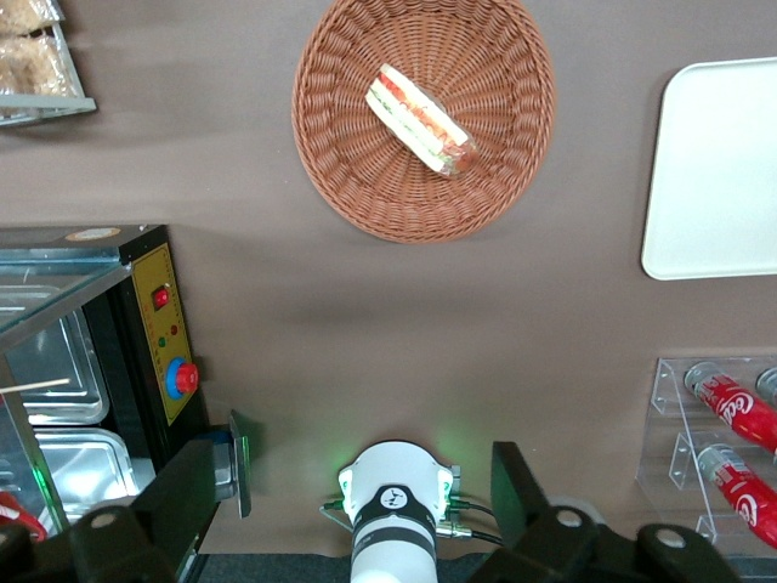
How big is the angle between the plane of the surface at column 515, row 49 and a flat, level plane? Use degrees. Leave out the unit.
64
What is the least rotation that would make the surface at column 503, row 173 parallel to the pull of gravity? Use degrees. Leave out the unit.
37
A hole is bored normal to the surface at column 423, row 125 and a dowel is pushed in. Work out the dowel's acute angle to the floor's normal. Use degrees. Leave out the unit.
42
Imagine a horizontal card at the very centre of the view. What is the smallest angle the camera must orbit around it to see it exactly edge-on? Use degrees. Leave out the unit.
68
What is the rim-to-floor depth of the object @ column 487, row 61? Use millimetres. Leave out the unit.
48
